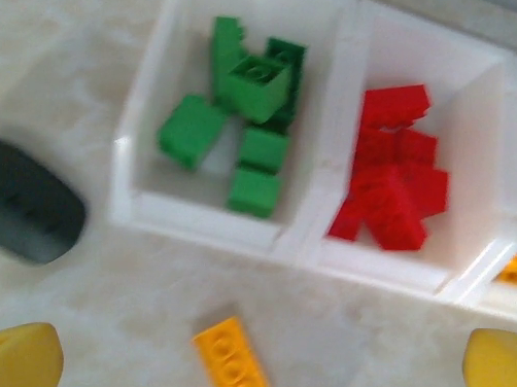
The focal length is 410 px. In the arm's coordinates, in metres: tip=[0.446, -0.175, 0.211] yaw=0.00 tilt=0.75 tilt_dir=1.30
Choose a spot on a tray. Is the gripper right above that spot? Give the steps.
Tray: pixel (206, 219)
Spot straight below the gripper: (191, 322)
Gap right in the picture ≈ 0.003 m
Gap up in the picture ≈ 0.063 m
Picture right, in the arm's axes = (cos(yaw), sin(yaw)) = (cos(0.00), sin(0.00)) = (1.000, 0.000)
Picture up, in the arm's axes = (-sin(yaw), cos(yaw)) = (0.000, 1.000)
Move = gap right · picture right + gap up · picture up = 0.003 · (1.000, 0.000) + 0.063 · (0.000, 1.000) = (0.003, 0.063) m
Target = tip + move = (0.446, -0.175) + (0.003, 0.063) = (0.449, -0.112) m
Distance to move = √(0.003² + 0.063²) = 0.063 m
Lined up (within 0.02 m)? 0.063 ≥ 0.02, so no
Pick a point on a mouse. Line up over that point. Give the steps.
Mouse: pixel (13, 200)
Spot straight below the gripper: (191, 322)
Gap right in the picture ≈ -0.113 m
Gap up in the picture ≈ 0.072 m
Picture right, in the arm's axes = (cos(yaw), sin(yaw)) = (cos(0.00), sin(0.00)) = (1.000, 0.000)
Picture up, in the arm's axes = (-sin(yaw), cos(yaw)) = (0.000, 1.000)
Move = gap right · picture right + gap up · picture up = -0.113 · (1.000, 0.000) + 0.072 · (0.000, 1.000) = (-0.113, 0.072) m
Target = tip + move = (0.446, -0.175) + (-0.113, 0.072) = (0.333, -0.103) m
Distance to move = √((-0.113)² + 0.072²) = 0.134 m
Lined up already (within 0.02 m)? 0.134 ≥ 0.02, so no
